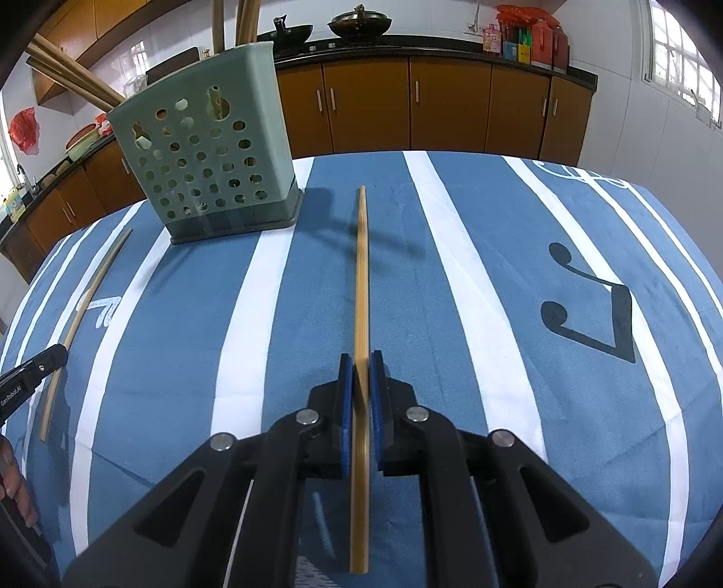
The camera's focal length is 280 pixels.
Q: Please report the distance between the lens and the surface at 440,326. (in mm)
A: Approx. 145 mm
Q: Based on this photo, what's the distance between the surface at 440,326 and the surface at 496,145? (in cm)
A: Approx. 153.7 cm
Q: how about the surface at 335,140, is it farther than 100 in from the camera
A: Nope
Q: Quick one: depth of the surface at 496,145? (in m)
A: Approx. 1.226 m
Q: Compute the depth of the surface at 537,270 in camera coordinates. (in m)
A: Approx. 0.167 m
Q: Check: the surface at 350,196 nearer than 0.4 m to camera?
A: Yep
